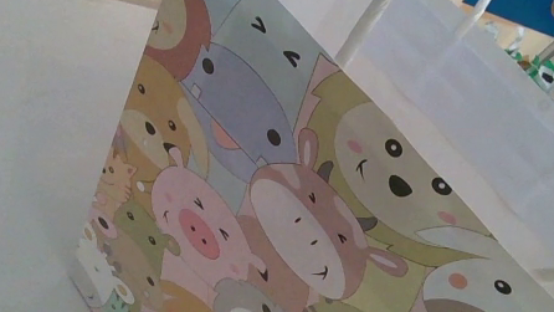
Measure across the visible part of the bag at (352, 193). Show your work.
True size ≈ 22.3 cm
Edge pixels: (96, 193), (535, 193)
Size in pixels = 535 − 96 = 439 px
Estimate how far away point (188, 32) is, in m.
0.176
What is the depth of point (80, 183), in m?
0.385
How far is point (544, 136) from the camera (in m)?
0.214
